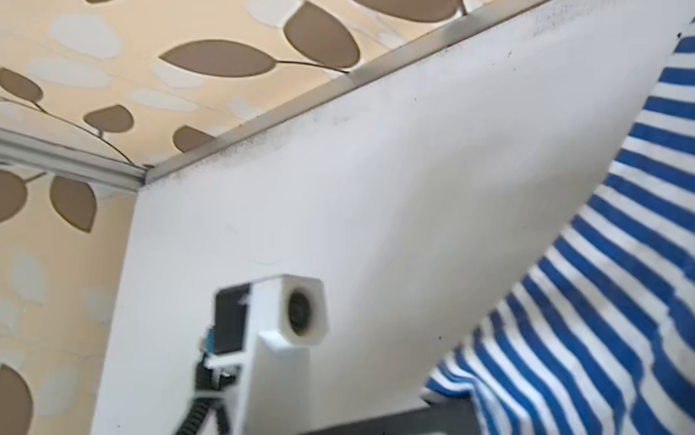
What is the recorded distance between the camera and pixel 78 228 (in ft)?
3.137

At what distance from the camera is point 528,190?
1.188ft

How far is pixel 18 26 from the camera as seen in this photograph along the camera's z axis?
599 millimetres

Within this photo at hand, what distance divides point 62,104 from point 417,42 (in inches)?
18.91

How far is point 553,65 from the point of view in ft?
1.198

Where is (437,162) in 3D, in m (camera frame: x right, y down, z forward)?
(0.073, -0.041, 0.434)

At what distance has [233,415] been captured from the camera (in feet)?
0.894

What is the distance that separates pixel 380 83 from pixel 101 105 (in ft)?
1.311

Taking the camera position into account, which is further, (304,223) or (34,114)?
(34,114)

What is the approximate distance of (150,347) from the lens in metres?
0.770

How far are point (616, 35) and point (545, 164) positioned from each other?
89 millimetres

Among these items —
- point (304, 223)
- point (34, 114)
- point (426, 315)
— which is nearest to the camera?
point (426, 315)

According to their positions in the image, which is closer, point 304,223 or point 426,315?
point 426,315

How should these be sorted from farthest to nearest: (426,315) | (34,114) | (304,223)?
(34,114) > (304,223) > (426,315)

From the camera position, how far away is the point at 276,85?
0.633 m

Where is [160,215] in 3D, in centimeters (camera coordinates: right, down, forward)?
(-24.8, -0.5, 84.6)

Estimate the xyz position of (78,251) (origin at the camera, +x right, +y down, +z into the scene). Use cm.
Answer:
(-39.3, 4.5, 95.3)

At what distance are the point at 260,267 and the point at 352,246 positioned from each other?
0.473ft

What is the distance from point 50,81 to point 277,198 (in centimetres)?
30.5

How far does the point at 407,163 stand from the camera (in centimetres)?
46.1

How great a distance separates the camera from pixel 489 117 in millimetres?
402

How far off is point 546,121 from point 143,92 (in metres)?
0.499
